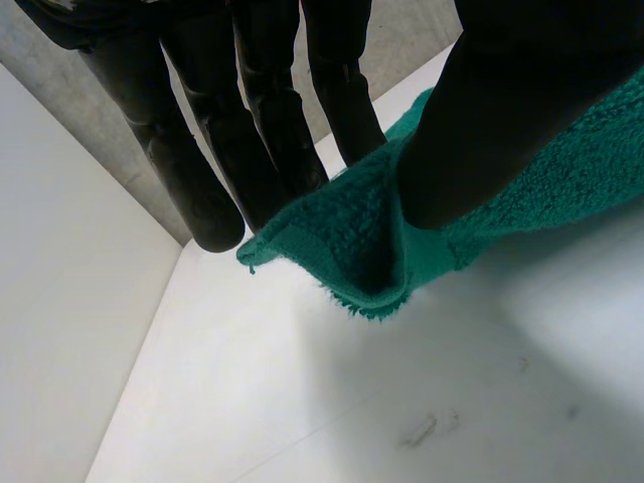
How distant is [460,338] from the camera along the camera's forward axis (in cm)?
17.6

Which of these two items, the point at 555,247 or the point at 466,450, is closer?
the point at 466,450

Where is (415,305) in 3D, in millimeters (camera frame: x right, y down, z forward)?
(49, 32, 210)

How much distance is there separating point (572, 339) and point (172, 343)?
35.1cm

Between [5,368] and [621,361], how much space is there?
1.322 ft

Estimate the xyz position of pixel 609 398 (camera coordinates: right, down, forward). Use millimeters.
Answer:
(91, 49, 124)

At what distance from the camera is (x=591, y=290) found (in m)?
0.155

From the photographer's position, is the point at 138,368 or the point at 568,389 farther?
the point at 138,368

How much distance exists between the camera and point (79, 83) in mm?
590

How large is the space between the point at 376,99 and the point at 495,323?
0.556 m

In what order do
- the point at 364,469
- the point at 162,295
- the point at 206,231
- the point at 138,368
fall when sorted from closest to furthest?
the point at 206,231 → the point at 364,469 → the point at 138,368 → the point at 162,295

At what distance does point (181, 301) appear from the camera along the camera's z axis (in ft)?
1.553

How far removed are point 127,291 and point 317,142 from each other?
0.378 metres

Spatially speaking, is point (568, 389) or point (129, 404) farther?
point (129, 404)

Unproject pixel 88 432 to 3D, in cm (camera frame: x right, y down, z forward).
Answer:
(-20.1, 16.0, 33.5)

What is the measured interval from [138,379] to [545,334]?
36.4 centimetres

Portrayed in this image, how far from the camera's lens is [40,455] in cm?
29.5

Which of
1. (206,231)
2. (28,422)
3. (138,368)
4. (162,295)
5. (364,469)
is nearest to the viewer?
(206,231)

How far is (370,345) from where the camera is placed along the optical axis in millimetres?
208

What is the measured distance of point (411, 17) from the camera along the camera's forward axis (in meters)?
0.614

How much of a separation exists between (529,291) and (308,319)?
0.140 metres

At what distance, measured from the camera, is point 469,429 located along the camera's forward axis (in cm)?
14.3

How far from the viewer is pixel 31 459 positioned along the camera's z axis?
28.8 centimetres
